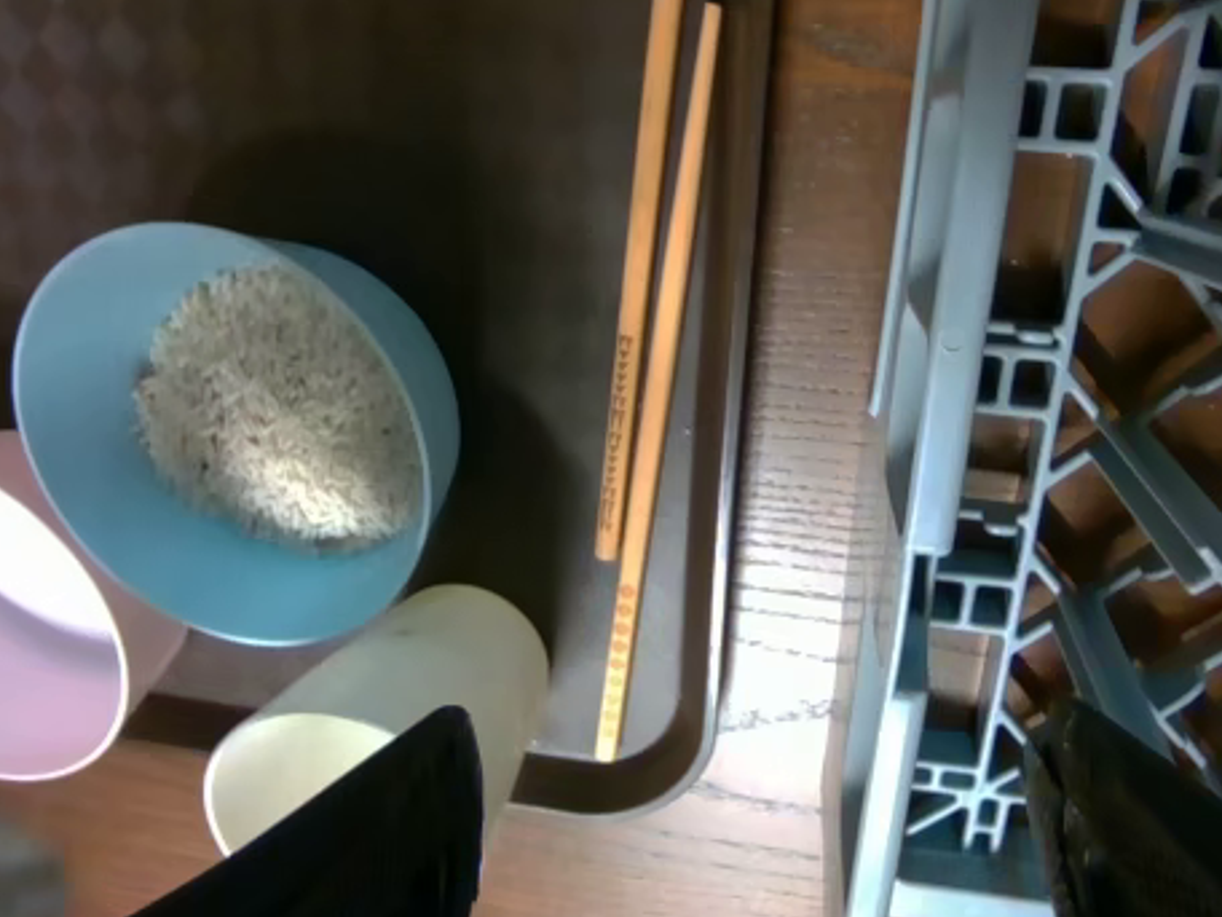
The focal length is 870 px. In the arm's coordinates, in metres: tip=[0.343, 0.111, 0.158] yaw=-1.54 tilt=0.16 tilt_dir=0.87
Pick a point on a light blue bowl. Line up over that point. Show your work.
Light blue bowl: at (258, 593)
Spot straight below the gripper: (816, 398)
Gap right in the picture ~ -0.168 m
Gap up in the picture ~ -0.060 m
Picture right, in the arm's axes = (cos(yaw), sin(yaw)) = (cos(-1.54), sin(-1.54)) = (0.031, -1.000)
Picture up, in the arm's axes = (-sin(yaw), cos(yaw)) = (1.000, 0.031)
Move = gap right * picture right + gap up * picture up = -0.168 * (0.031, -1.000) + (-0.060) * (1.000, 0.031) = (-0.065, 0.166) m
Goal = tip + move = (0.343, 0.111) + (-0.065, 0.166) = (0.278, 0.277) m
Length of the move = sqrt((-0.065)**2 + 0.166**2) = 0.178 m
Lined up before the move (within 0.02 m)? 0.178 >= 0.02, so no
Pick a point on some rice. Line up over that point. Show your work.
Rice: at (277, 435)
Spot straight below the gripper: (816, 398)
Gap right in the picture ~ -0.162 m
Gap up in the picture ~ -0.013 m
Picture right, in the arm's axes = (cos(yaw), sin(yaw)) = (cos(-1.54), sin(-1.54)) = (0.031, -1.000)
Picture up, in the arm's axes = (-sin(yaw), cos(yaw)) = (1.000, 0.031)
Move = gap right * picture right + gap up * picture up = -0.162 * (0.031, -1.000) + (-0.013) * (1.000, 0.031) = (-0.018, 0.162) m
Goal = tip + move = (0.343, 0.111) + (-0.018, 0.162) = (0.325, 0.273) m
Length of the move = sqrt((-0.018)**2 + 0.162**2) = 0.163 m
Lined up before the move (within 0.02 m)? 0.163 >= 0.02, so no
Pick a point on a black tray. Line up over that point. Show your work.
Black tray: at (389, 124)
Spot straight below the gripper: (816, 398)
Gap right in the picture ~ -0.121 m
Gap up in the picture ~ 0.076 m
Picture right, in the arm's axes = (cos(yaw), sin(yaw)) = (cos(-1.54), sin(-1.54)) = (0.031, -1.000)
Picture up, in the arm's axes = (-sin(yaw), cos(yaw)) = (1.000, 0.031)
Move = gap right * picture right + gap up * picture up = -0.121 * (0.031, -1.000) + 0.076 * (1.000, 0.031) = (0.072, 0.123) m
Goal = tip + move = (0.343, 0.111) + (0.072, 0.123) = (0.415, 0.234) m
Length of the move = sqrt(0.072**2 + 0.123**2) = 0.143 m
Lined up before the move (within 0.02 m)? 0.143 >= 0.02, so no
